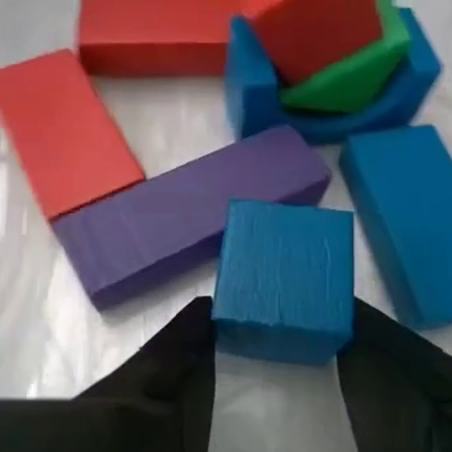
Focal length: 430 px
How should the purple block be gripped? Across its narrow width, near the middle.
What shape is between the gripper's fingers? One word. Cube
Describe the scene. Red, blue, green and purple blocks lie on a pale, shiny surface. A blue cube sits between two dark gripper fingers in the foreground. Near the top, a green piece and a red piece are nested in a curved blue block.
